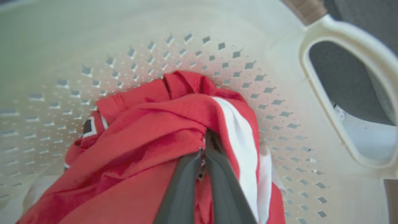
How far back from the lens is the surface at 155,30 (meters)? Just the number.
0.082

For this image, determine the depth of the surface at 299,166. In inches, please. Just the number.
5.3

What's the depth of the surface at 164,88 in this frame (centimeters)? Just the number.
11.4

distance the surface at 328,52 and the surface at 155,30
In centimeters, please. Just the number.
25.3

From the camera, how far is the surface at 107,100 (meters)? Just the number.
0.105

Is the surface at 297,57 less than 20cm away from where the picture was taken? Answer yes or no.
yes

